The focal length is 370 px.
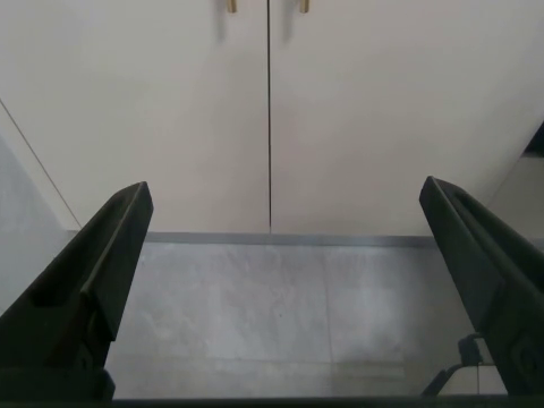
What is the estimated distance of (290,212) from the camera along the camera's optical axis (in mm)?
707

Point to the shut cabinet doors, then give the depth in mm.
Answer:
(375, 113), 542 mm

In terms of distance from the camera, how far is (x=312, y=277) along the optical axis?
31.18 inches

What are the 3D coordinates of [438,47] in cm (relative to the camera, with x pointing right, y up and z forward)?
(20.8, 19.8, 46.9)

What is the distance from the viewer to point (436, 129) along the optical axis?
56.3 cm

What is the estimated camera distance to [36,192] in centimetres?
65.1

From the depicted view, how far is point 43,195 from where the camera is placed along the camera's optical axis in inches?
26.06

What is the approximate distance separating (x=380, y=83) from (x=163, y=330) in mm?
580

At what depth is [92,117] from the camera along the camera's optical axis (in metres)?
0.543

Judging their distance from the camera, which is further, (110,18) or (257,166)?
(257,166)

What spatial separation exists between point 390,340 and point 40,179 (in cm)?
71.0

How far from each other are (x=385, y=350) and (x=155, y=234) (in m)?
0.537

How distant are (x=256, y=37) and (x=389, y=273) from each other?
56.7 centimetres

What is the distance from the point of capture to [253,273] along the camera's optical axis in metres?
0.793

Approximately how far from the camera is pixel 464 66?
0.488 metres

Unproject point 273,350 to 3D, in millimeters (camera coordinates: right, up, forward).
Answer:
(2, -276, 688)

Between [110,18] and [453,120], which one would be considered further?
[453,120]

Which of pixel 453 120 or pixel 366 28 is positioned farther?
pixel 453 120
